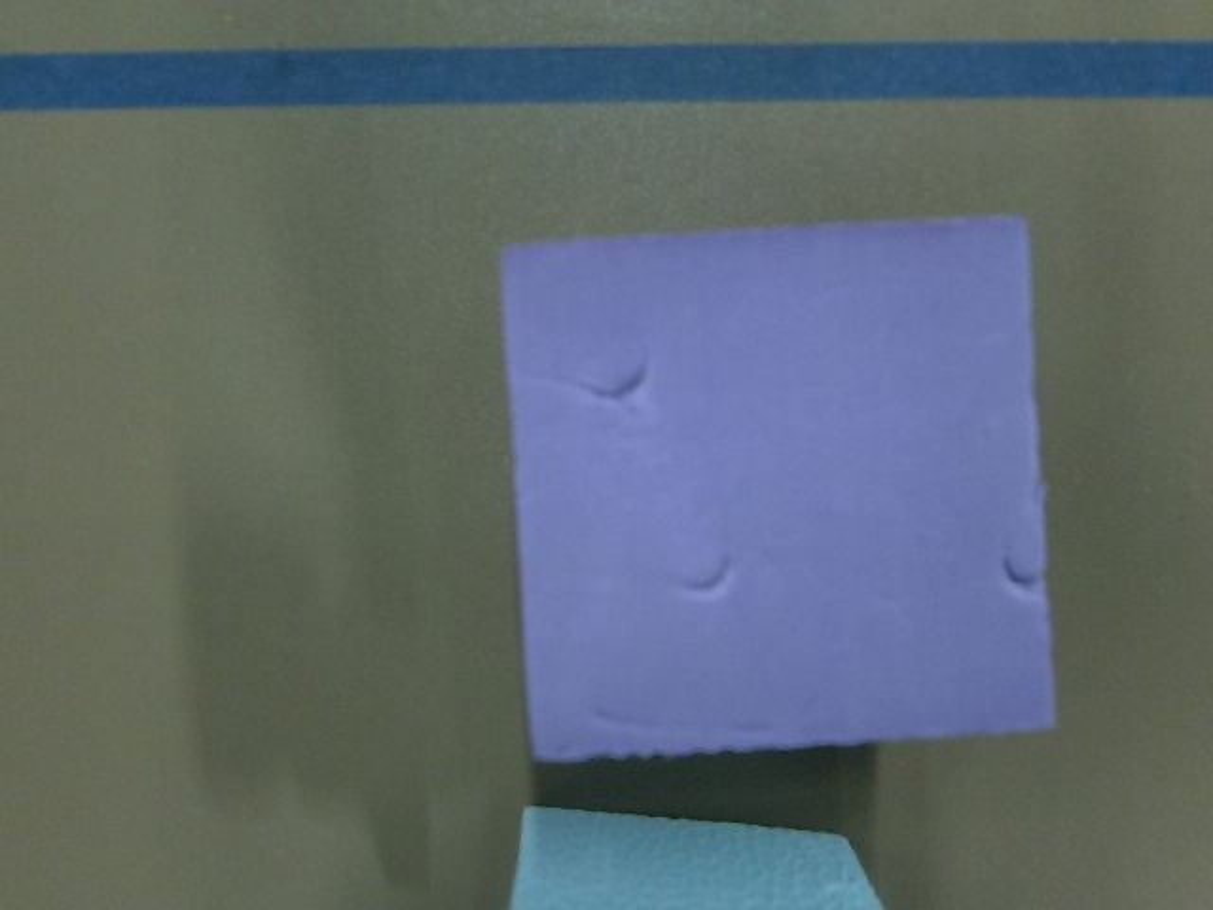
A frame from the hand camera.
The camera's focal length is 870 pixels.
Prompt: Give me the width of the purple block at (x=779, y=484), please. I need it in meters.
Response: 0.060 m

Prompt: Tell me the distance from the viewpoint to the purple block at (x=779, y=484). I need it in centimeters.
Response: 10.1 cm

